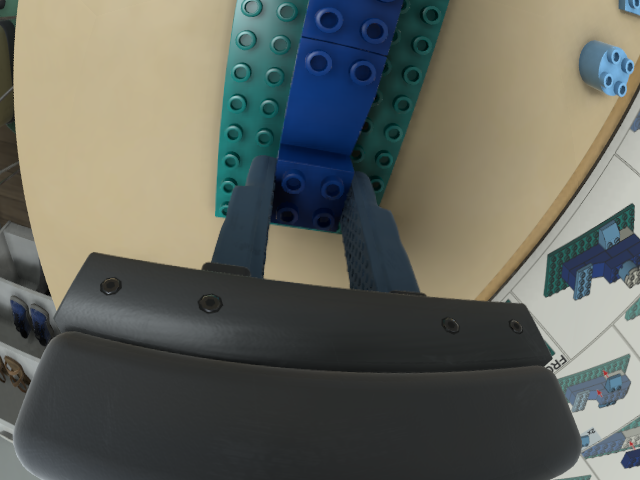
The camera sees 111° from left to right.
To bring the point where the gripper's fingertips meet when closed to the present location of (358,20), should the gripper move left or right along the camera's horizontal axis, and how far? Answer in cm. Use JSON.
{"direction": "right", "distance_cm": 1.9}

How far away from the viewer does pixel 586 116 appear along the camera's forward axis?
16.0 cm

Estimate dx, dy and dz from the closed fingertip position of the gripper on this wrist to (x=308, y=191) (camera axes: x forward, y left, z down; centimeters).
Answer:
(-1.3, 0.0, 0.6)

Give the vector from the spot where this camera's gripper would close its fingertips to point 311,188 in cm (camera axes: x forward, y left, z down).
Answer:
(-1.4, -0.2, 0.5)

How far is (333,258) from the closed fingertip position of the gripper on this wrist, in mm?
87

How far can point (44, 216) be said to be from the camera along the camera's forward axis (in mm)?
189

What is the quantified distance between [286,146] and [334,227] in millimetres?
42

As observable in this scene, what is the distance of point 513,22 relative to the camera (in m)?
0.128

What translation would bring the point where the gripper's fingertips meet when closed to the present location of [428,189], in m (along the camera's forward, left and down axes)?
(0.044, -0.072, -0.004)

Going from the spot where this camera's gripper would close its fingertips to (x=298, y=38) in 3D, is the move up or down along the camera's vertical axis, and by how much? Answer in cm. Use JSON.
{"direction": "up", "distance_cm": 6.5}

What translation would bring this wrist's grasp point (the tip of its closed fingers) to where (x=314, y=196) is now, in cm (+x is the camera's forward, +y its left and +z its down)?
(-1.1, -0.3, 0.8)

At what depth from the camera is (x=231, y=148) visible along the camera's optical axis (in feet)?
0.543

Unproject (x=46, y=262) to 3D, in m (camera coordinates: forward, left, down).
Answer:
(0.217, 0.236, 0.019)

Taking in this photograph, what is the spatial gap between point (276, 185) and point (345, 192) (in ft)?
0.095

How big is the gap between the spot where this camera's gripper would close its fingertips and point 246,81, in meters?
0.058

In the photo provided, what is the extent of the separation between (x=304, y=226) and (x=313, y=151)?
0.111 feet

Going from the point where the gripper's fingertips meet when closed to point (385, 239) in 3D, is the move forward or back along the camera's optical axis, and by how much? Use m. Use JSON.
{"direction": "back", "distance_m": 0.041}

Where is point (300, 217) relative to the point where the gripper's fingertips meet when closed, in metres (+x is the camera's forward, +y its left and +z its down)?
(-0.005, 0.003, 0.017)

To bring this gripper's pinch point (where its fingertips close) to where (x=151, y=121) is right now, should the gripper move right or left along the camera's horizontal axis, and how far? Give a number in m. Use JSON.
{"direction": "left", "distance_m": 0.087}

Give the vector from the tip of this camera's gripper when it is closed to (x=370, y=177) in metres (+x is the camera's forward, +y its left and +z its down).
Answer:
(0.030, -0.033, -0.008)
